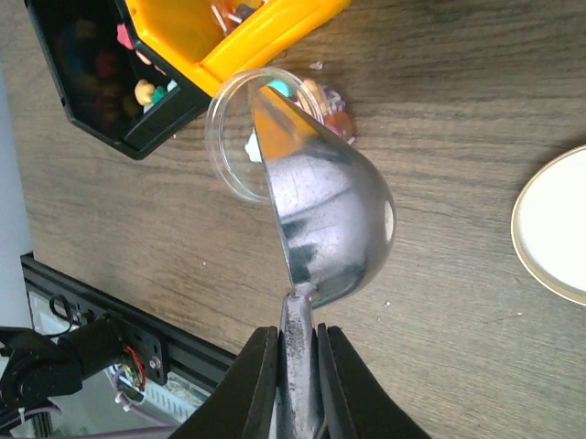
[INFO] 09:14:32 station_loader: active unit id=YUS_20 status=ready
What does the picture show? A robot gripper holds a metal scoop over a wood-grained table with a clear round container, a yellow bin and a black bin holding small colourful items, and a white round dish on the right.
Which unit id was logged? YUS_20
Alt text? A black gripper holds a shiny metal scoop above a wooden table, near a clear container and yellow and black bins.
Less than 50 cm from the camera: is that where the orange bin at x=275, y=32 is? Yes
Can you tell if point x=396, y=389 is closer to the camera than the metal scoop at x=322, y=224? No
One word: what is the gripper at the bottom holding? Scoop
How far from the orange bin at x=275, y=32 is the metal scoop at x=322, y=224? 17.1 cm
